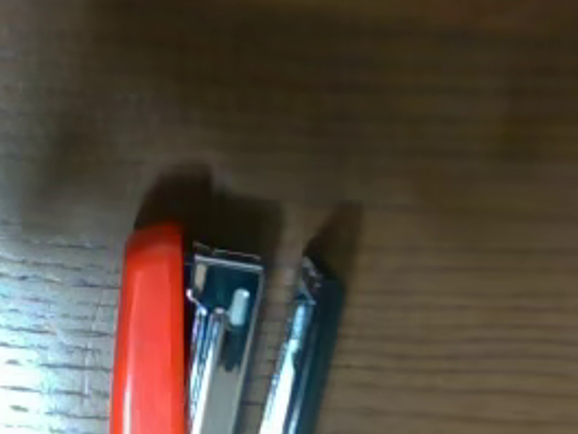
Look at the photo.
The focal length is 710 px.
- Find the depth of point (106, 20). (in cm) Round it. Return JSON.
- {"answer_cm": 13}
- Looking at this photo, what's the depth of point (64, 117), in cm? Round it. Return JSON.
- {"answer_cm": 13}
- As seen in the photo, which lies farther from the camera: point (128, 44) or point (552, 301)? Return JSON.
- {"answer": "point (552, 301)"}
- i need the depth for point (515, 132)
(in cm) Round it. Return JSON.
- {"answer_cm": 15}
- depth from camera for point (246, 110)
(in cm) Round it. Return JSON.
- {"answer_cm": 14}
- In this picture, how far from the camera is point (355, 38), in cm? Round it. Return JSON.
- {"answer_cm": 14}
